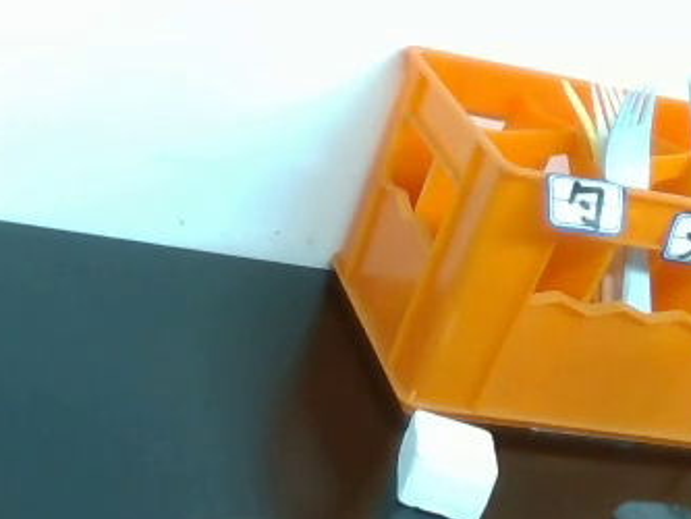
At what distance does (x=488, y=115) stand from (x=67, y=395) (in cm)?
27.3

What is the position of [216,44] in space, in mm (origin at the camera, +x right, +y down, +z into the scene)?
(-63, -106, 615)

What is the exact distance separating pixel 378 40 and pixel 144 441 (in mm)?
244

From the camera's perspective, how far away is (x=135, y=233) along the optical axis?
0.659 metres

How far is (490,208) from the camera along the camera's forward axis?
54.6cm

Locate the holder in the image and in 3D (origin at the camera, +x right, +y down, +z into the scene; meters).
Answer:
(594,368), at (0.117, 0.052, 0.611)

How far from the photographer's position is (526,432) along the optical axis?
62.0 cm

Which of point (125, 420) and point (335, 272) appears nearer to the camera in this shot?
point (125, 420)

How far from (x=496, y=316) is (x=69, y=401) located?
19.6 cm

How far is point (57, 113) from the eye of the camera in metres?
0.611

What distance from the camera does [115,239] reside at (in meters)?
0.657

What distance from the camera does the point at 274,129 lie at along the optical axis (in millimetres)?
649

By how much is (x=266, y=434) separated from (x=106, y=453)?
0.258 feet

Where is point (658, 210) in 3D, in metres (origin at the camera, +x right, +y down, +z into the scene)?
(0.133, -0.021, 0.558)

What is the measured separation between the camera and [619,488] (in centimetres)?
60.4

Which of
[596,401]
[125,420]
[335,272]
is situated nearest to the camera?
[125,420]

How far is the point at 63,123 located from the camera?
0.614 metres

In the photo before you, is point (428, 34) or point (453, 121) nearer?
point (453, 121)
